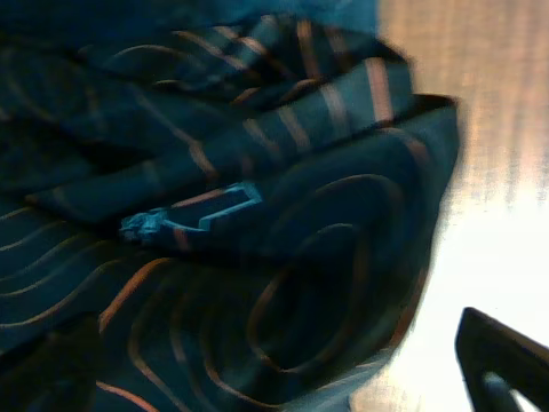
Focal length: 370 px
The z-distance from the camera to the point at (455, 378) is 19.4 cm.
In camera coordinates, the point at (137, 71) has a depth of 18.1 cm.
The depth gap between the point at (55, 349) and the farther point at (97, 104) is 9.6 cm.
